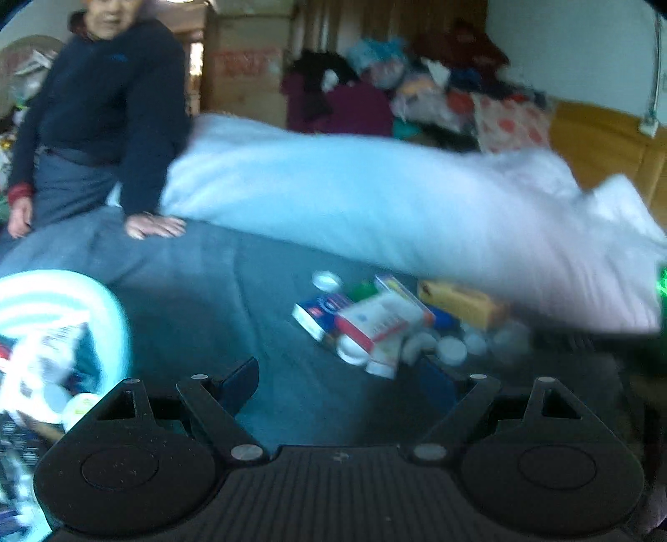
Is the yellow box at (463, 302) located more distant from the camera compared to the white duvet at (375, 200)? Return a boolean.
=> False
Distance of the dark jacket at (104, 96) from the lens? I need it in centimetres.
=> 45.7
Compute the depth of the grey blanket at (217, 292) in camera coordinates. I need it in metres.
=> 0.421
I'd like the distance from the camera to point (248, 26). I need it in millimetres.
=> 1208
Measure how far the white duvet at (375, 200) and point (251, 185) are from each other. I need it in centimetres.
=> 23.2
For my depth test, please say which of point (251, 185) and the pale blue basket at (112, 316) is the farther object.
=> point (251, 185)
